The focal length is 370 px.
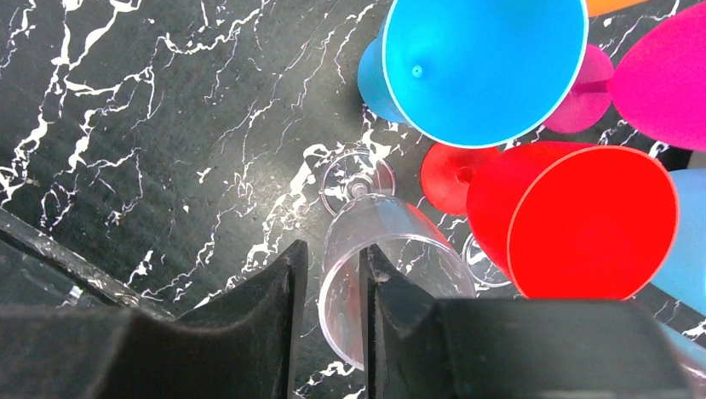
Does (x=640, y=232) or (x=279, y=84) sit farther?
(x=279, y=84)

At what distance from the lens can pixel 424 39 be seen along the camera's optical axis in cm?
23.3

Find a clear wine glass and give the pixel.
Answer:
(390, 251)

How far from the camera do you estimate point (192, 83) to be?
0.299m

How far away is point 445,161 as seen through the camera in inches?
12.69

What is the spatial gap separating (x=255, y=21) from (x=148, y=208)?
0.182 meters

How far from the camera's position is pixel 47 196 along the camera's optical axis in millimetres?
313

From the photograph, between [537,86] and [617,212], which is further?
[617,212]

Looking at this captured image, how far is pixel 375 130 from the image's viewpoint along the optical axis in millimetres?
316

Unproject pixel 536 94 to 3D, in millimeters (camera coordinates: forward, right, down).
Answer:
(167, 83, -47)

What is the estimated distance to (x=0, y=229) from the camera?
0.320 meters

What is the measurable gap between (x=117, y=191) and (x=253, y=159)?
0.122m

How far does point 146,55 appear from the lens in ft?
0.958

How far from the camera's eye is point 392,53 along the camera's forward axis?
0.741 ft

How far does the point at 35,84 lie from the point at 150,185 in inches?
4.54

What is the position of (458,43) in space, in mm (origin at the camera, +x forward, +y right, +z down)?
(227, 65, -95)

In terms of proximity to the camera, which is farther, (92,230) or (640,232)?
(92,230)
